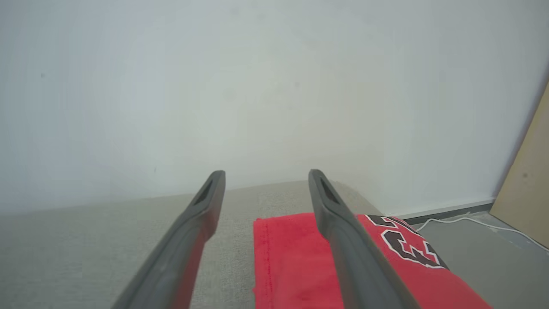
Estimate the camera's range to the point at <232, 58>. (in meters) around 0.475 m
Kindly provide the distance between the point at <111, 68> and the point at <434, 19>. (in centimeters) around 78.7 cm
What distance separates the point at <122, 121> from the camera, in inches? around 18.7 in
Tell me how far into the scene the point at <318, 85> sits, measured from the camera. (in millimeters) around 537 mm
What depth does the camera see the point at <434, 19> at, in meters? around 0.535 m
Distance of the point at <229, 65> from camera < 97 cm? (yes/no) yes
